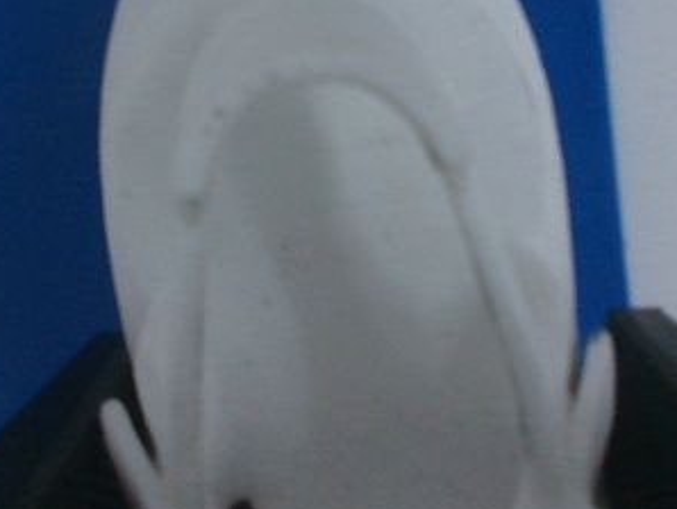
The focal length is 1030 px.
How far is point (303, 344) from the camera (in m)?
0.119
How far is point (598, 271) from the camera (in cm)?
17.5
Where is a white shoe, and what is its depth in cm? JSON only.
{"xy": [335, 164], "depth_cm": 12.3}
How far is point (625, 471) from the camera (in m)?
0.109
